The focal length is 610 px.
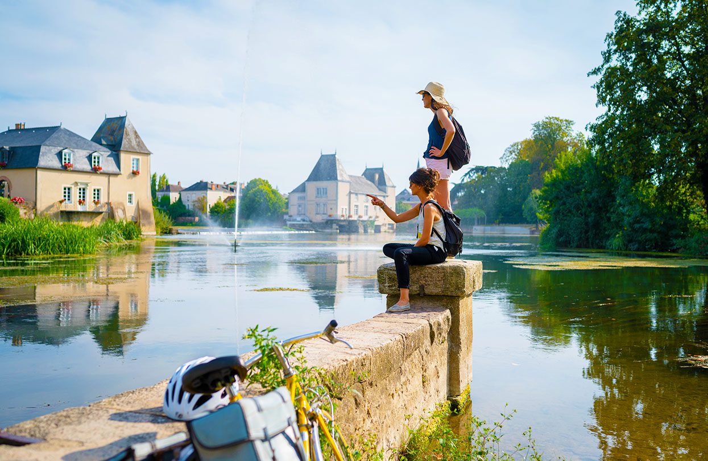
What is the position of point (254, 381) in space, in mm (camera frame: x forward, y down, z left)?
(2910, 715, 473)

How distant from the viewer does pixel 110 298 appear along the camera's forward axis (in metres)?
11.9

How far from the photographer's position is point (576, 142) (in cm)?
7488

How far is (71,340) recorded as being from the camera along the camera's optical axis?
7.93 meters

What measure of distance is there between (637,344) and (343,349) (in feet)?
20.0

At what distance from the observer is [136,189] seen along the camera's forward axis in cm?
5378

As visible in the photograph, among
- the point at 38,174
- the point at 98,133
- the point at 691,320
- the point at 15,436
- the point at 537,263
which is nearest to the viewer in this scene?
the point at 15,436

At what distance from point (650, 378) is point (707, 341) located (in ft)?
8.60

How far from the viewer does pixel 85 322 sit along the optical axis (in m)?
9.23

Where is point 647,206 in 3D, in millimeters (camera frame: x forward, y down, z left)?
(32625, -1257, -15628)

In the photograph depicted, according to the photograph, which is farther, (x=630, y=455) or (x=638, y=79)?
(x=638, y=79)

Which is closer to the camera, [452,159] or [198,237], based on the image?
[452,159]

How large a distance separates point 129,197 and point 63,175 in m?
6.35

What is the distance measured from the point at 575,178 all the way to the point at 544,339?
3319 cm

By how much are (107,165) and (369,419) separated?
53.2 m

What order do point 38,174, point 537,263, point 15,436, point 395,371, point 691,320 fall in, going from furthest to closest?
point 38,174 → point 537,263 → point 691,320 → point 395,371 → point 15,436

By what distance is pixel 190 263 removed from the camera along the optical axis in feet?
70.2

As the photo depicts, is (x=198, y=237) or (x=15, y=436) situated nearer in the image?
(x=15, y=436)

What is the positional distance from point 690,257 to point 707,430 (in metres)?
27.9

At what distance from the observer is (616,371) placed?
269 inches

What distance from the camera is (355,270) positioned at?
1973 centimetres

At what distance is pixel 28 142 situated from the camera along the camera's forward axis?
4894 centimetres

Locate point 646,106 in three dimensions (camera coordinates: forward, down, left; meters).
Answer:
(28.34, -5.72, -13.52)
